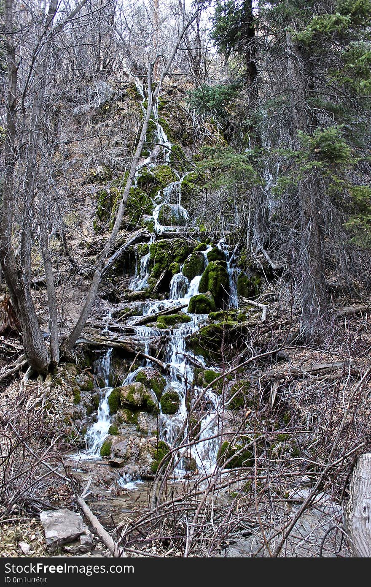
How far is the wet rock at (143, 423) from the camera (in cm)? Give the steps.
Edges: (144, 415), (141, 433)
Physical size ≈ 34.3 cm
Apparent size = √((144 − 141)² + (433 − 415)²) = 18 px
Focal length ≈ 400 px
Distance = focal length × physical size ÷ apparent size = 400 × 34.3 ÷ 18 = 762.2 cm
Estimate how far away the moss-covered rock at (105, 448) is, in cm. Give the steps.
Edges: (107, 438), (104, 457)
Physical size ≈ 32.8 cm
Apparent size = √((107 − 104)² + (457 − 438)²) = 19 px
Distance = focal length × physical size ÷ apparent size = 400 × 32.8 ÷ 19 = 690.5 cm
